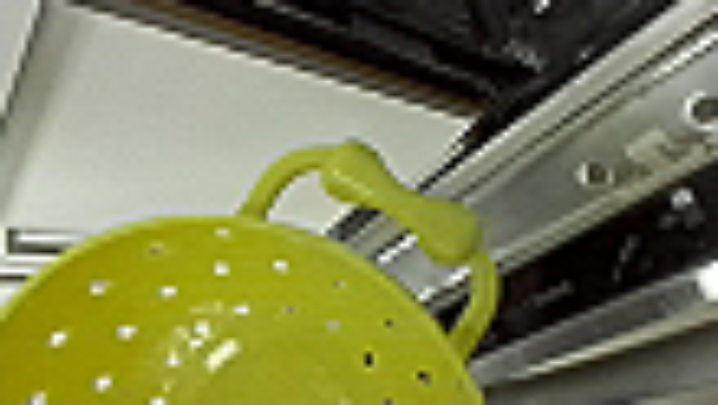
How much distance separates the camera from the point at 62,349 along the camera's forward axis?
184 mm

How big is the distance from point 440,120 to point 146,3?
14.74 inches

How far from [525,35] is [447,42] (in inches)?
7.32

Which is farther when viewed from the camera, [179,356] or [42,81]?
[42,81]

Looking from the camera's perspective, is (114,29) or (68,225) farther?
(68,225)

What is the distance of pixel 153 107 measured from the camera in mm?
610

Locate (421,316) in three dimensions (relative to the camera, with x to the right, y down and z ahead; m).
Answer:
(0.017, 0.032, 0.161)

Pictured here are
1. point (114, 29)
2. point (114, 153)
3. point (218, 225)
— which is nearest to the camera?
point (218, 225)

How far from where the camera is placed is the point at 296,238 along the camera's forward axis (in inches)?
6.77

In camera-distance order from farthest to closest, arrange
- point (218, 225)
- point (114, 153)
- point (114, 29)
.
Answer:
point (114, 153) → point (114, 29) → point (218, 225)

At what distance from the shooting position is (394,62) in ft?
2.321

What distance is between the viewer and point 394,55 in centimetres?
70.3

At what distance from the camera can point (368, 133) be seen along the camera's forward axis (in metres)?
0.694

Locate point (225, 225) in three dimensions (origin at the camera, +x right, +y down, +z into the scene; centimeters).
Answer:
(-3.9, 0.7, 17.8)

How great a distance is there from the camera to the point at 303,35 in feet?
2.046

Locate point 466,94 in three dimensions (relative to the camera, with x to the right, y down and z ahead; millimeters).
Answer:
(147, -145, 800)

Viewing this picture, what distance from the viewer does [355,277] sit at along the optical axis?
6.60 inches

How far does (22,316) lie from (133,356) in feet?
0.108

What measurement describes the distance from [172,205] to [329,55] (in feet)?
0.846

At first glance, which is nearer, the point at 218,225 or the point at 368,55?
the point at 218,225

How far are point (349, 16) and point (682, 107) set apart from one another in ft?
1.565

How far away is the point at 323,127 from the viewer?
0.708 meters

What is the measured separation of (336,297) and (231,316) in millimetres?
37
